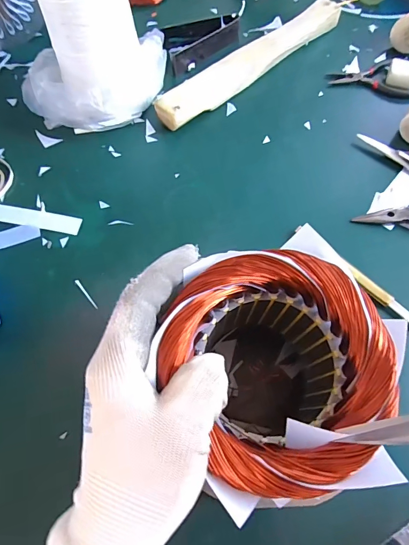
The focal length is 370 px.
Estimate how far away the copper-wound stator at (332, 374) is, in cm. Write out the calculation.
Edges: (281, 248), (279, 498)
True size ≈ 17.4 cm
Size in pixels = √((281 − 279)² + (498 − 248)²) = 250 px
Distance = focal length × true size ÷ size in pixels = 370 × 17.4 ÷ 250 = 25.8 cm
